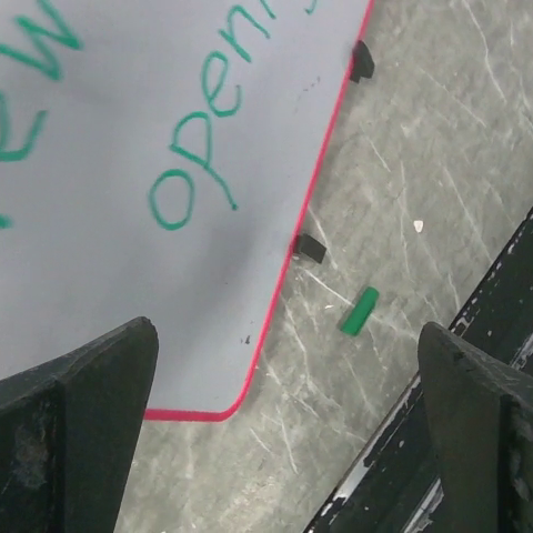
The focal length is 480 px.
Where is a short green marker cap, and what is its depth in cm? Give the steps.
Pixel: (354, 321)
Edge pixels: (347, 333), (374, 289)
Span in pixels = √((374 − 347)² + (333 − 289)²) = 52 px
True span ≈ 4.1 cm
Depth = focal length × true span / span in pixels = 480 × 4.1 / 52 = 37.8 cm
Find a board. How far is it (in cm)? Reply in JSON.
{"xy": [83, 139], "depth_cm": 17.5}
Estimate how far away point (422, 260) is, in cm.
39.6
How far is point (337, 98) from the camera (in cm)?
36.0
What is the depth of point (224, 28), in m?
0.231
